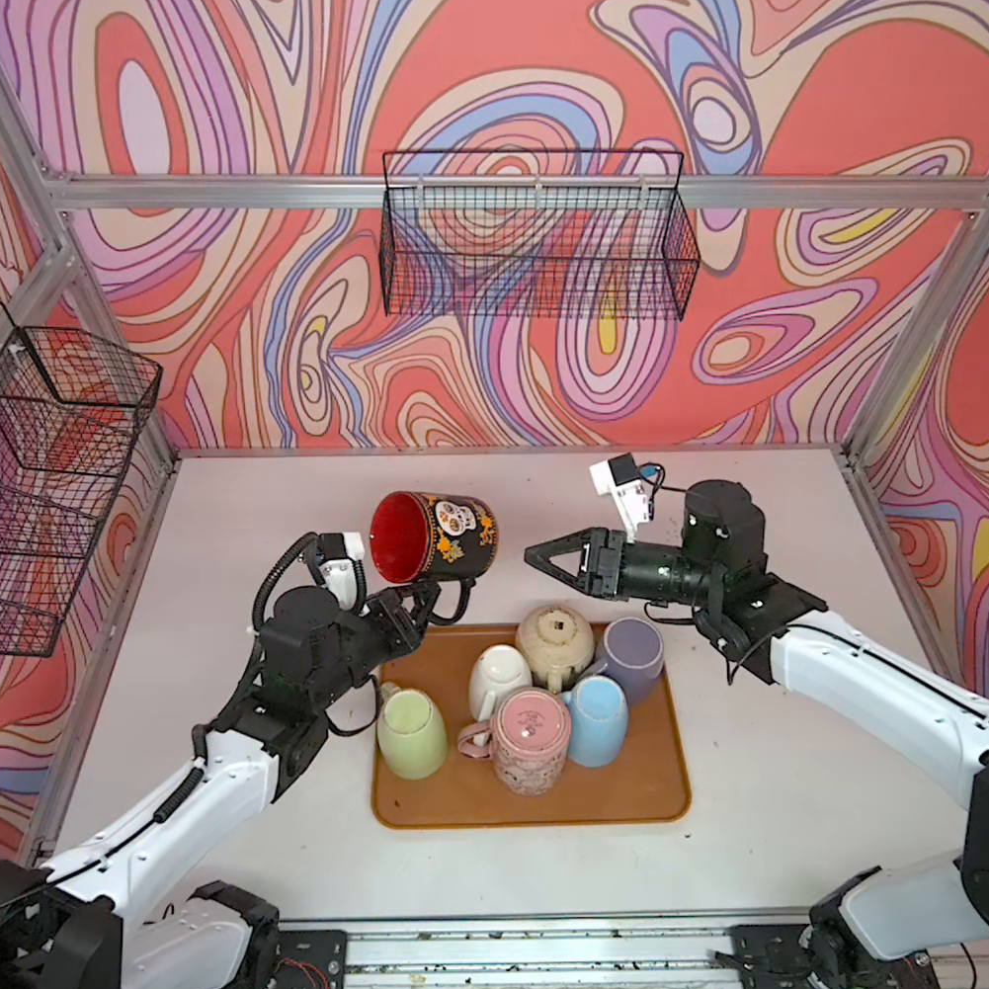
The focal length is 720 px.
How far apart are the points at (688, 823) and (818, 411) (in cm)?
73.4
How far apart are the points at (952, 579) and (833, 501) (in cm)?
21.7
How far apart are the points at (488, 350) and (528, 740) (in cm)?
60.6
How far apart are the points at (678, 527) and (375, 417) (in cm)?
52.7
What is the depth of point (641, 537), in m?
1.113
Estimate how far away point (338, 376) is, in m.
1.155
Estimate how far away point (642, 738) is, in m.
0.908
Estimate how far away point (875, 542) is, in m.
1.129
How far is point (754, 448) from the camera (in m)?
1.280
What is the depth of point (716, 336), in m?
1.114
